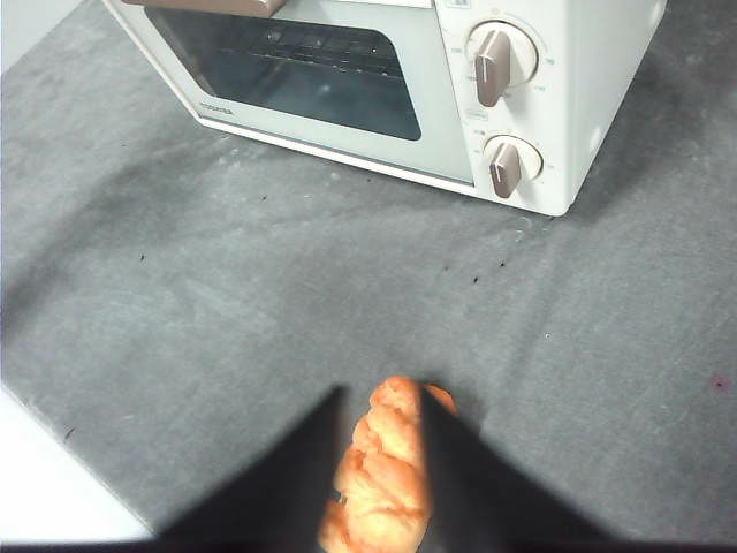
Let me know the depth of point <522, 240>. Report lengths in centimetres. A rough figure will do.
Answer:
Approximately 37 cm
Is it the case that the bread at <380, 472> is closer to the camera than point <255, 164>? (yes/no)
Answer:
Yes
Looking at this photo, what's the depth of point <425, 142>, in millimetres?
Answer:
Approximately 353 mm
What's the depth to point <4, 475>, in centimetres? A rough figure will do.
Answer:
Approximately 40 cm
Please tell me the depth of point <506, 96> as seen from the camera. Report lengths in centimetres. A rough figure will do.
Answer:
Approximately 27 cm
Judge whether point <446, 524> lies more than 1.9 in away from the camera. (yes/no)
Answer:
Yes
